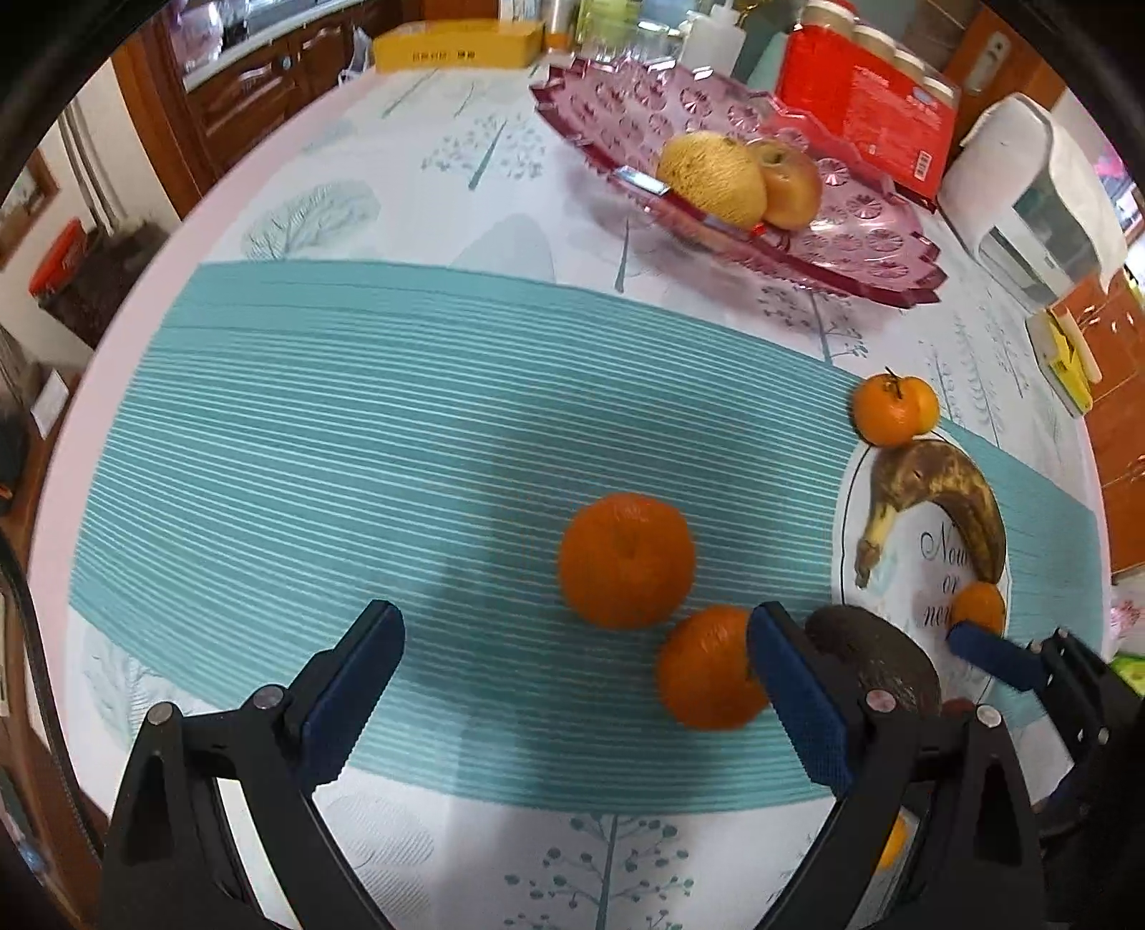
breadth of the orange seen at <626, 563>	43 millimeters
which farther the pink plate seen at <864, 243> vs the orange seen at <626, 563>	the pink plate
